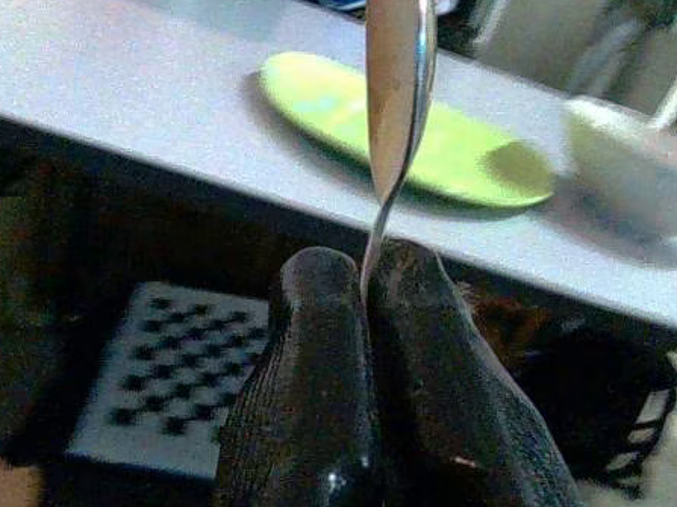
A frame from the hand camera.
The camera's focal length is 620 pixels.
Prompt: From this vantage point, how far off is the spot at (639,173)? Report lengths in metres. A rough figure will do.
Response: 0.42 m

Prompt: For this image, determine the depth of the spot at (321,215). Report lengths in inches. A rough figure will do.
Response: 13 in

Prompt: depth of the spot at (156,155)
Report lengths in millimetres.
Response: 321 mm

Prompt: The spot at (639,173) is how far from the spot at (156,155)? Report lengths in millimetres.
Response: 319 mm

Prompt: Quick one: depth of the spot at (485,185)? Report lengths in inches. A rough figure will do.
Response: 18 in

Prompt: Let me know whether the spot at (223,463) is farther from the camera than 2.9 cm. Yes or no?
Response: Yes

